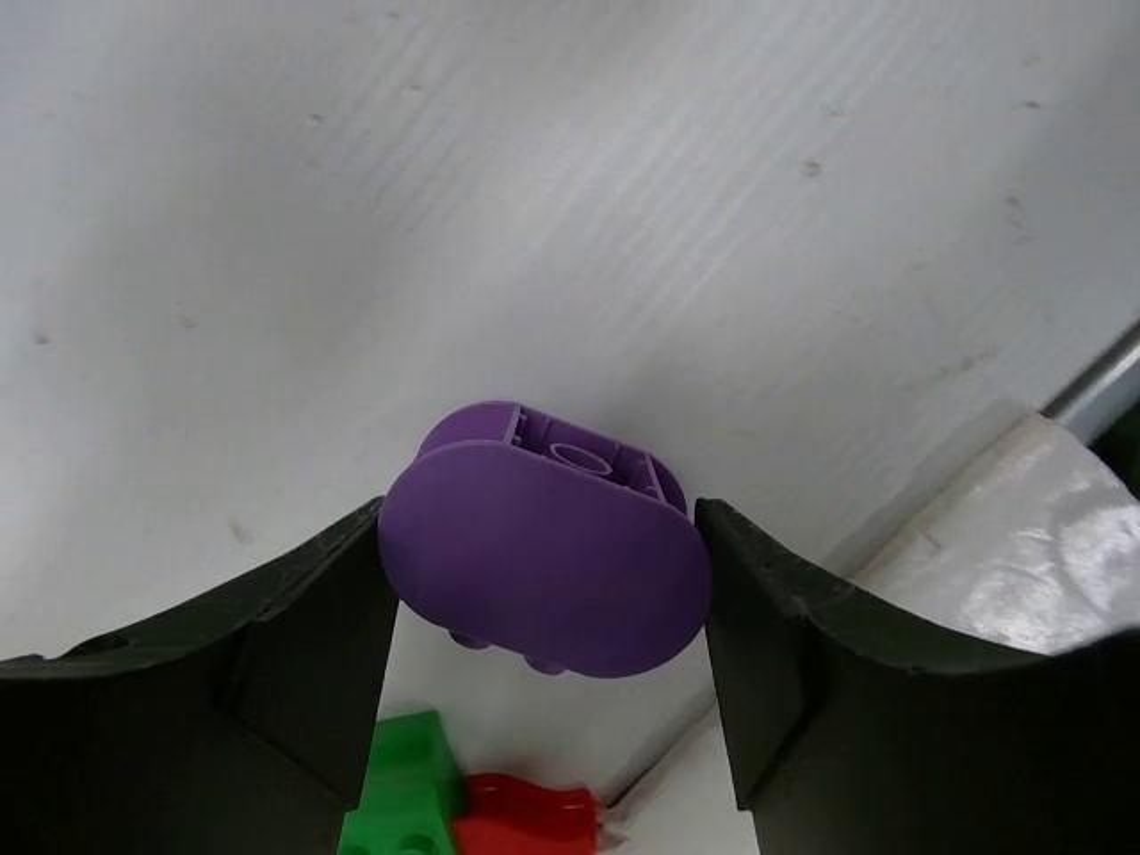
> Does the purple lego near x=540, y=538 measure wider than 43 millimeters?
yes
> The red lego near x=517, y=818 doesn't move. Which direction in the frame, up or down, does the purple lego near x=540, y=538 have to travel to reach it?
down
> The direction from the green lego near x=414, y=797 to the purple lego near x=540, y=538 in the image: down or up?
up
